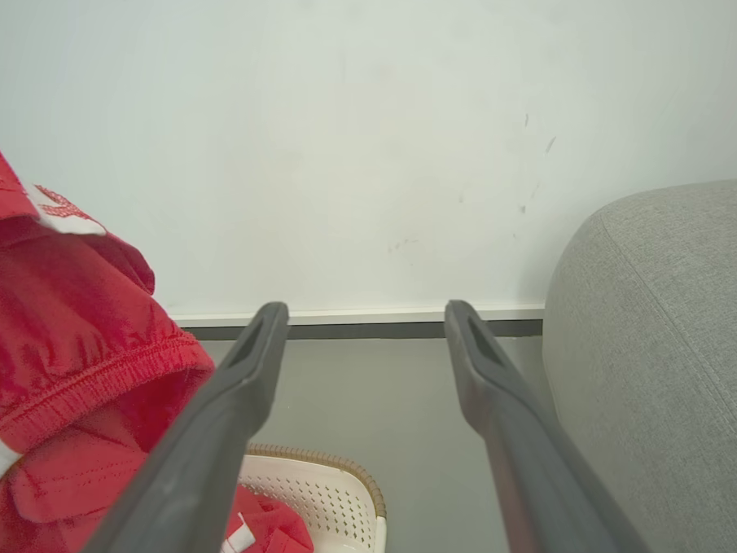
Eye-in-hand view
Q1. From this vantage point, how far off is the hanging clothing at pixel <22, 328> (cm)? No need to be exact.
A1. About 17 centimeters

Q2. Quick one: the basket at pixel <340, 484> or pixel <530, 145>, which is farther out from the camera?
A2. Pixel <530, 145>

Q3. So how far away from us is pixel <367, 44> in this picture (cm)? No need to be exact.
A3. About 51 centimeters

Q4. Between pixel <410, 62> and pixel <41, 117>, what's closest to the camera?
A4. Pixel <410, 62>

Q5. Is pixel <348, 111> set back farther from the camera than pixel <316, 308>? Answer yes or no.
A5. No

Q6. Judging from the image, how far is the basket at pixel <340, 484> from pixel <410, 62> (cm)? No need to be exact.
A6. About 51 centimeters

Q7. Along the viewing direction, how far away is pixel <722, 512> (cm)? No need to be exact.
A7. About 19 centimeters

